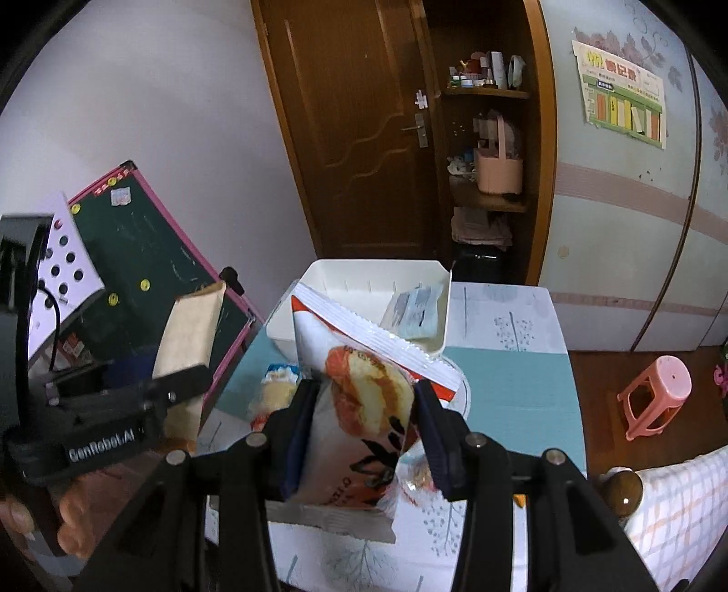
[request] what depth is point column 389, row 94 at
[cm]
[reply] 109 centimetres
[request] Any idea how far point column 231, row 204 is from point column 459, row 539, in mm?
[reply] 1356 millimetres
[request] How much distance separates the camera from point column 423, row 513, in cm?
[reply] 29 centimetres
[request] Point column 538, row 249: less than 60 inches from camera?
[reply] yes
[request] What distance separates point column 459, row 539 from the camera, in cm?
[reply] 25 centimetres
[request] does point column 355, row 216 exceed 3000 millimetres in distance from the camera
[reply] no
